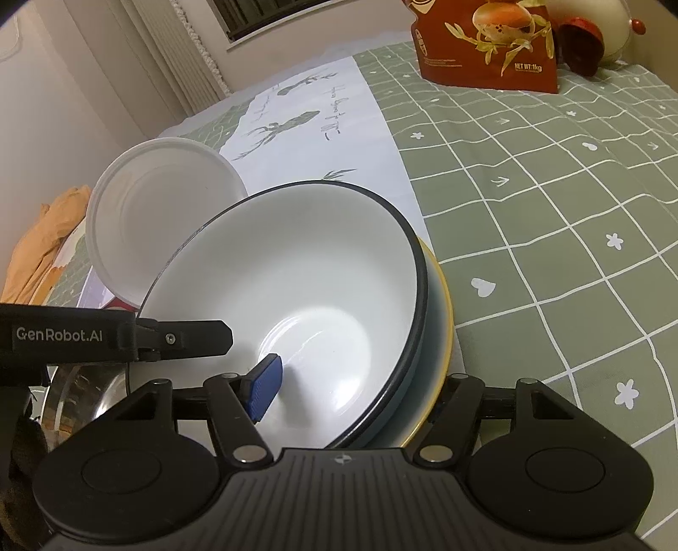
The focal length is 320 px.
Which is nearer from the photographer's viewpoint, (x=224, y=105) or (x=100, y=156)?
(x=224, y=105)

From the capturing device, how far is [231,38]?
1511 millimetres

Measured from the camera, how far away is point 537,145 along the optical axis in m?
0.229

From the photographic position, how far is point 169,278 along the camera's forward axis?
169 millimetres

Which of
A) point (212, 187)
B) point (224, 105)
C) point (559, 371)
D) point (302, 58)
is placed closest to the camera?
point (559, 371)

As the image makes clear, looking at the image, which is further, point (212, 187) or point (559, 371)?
point (212, 187)

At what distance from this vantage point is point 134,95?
4.568 feet

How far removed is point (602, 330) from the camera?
0.123 meters

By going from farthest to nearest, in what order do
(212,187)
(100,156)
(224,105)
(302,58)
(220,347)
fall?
(302,58) > (100,156) > (224,105) > (212,187) > (220,347)

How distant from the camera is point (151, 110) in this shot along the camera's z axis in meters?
1.536

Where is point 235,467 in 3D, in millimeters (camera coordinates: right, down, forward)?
(-21, 35, 53)

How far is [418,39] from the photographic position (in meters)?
0.384

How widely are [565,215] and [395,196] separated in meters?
0.136

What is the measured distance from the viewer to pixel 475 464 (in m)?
0.051

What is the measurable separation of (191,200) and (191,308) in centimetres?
11.2

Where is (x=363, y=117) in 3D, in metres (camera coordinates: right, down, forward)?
(0.026, -0.230, 0.381)

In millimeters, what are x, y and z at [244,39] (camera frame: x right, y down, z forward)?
(-653, -1629, 1512)

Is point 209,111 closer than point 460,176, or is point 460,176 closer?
point 460,176

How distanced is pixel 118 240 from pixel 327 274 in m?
0.190

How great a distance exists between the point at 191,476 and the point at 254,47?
2282mm

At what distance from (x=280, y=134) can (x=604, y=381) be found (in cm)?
50.8

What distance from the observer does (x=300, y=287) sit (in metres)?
0.173

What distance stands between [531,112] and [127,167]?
0.402 m
